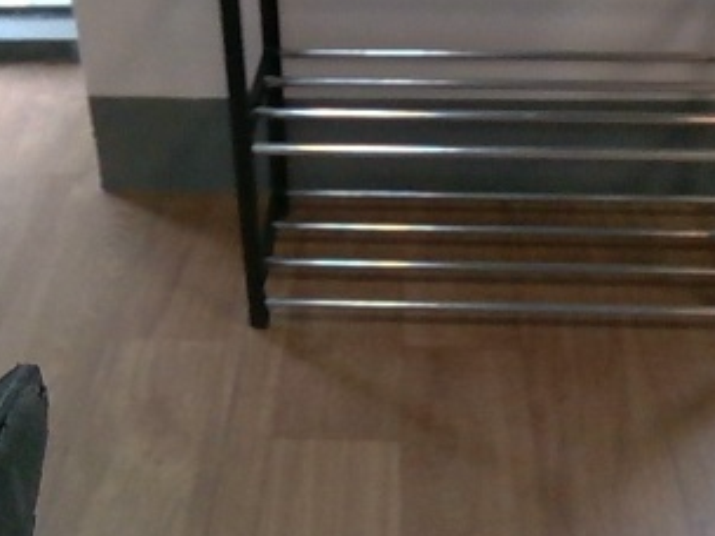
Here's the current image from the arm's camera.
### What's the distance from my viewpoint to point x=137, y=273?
946 millimetres.

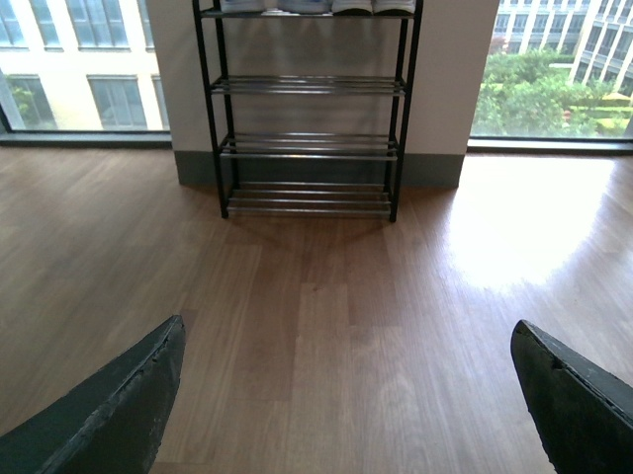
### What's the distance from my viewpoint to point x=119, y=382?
73 millimetres.

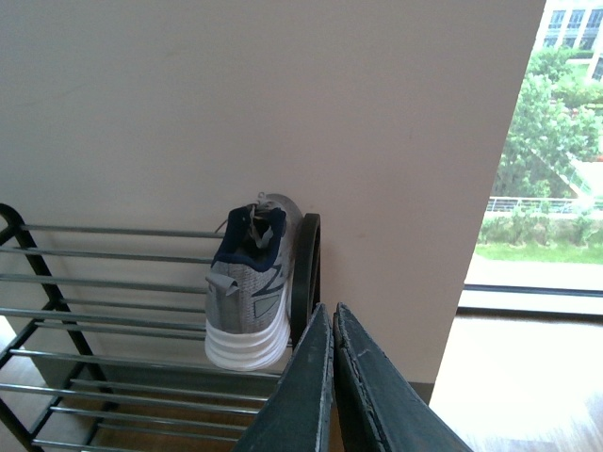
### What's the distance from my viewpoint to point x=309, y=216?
480 millimetres.

